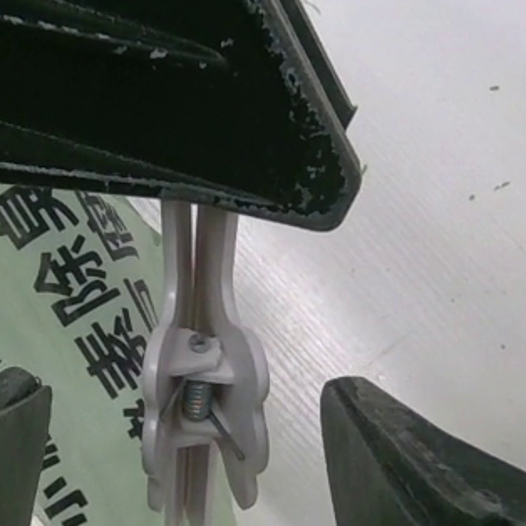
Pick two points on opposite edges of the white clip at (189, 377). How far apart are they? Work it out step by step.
Physical size ≈ 2.7 cm
Edge pixels: (143, 377), (268, 377)
Size in the image = 268 − 143 = 125 px
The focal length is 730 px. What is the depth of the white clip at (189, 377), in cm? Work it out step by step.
Depth = focal length × physical size ÷ size in the image = 730 × 2.7 ÷ 125 = 15.8 cm
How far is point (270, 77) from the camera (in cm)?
10.9
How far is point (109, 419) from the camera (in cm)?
20.6
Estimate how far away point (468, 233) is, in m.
0.401
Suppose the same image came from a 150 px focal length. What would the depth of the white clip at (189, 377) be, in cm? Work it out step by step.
Depth = focal length × physical size ÷ size in the image = 150 × 2.7 ÷ 125 = 3.2 cm
